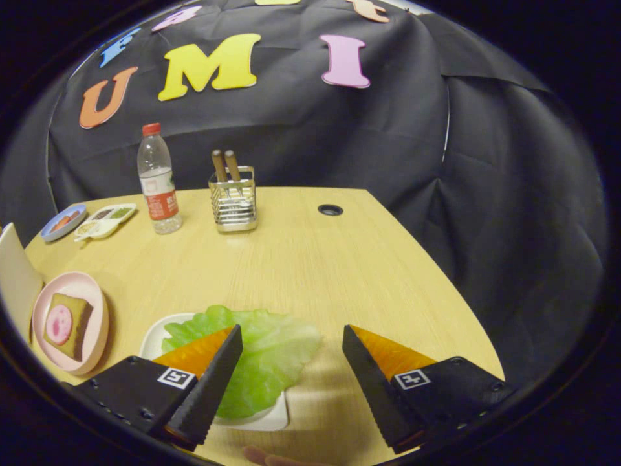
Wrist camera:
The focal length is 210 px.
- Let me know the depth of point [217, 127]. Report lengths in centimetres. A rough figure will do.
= 55
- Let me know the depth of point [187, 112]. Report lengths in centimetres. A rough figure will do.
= 49
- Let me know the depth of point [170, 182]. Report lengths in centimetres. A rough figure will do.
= 31
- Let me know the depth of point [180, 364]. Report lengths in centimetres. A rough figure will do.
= 7
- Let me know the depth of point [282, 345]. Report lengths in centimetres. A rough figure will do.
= 17
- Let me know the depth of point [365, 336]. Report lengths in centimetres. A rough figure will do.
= 12
